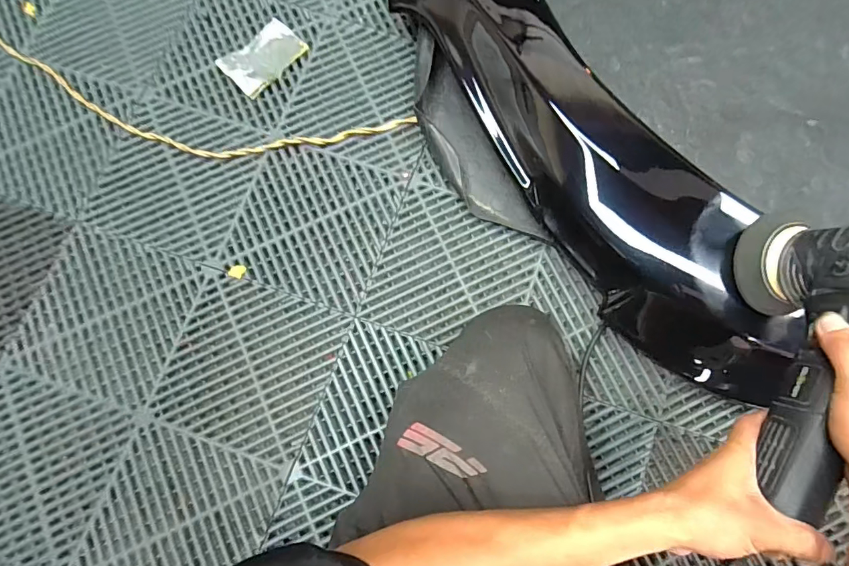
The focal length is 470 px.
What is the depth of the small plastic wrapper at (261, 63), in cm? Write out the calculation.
Opposite edges: (231, 82), (293, 30)
Physical size ≈ 11.4 cm
Apparent size = √((293 − 231)² + (82 − 30)²) = 81 px
Depth = focal length × physical size ÷ apparent size = 470 × 11.4 ÷ 81 = 66.1 cm
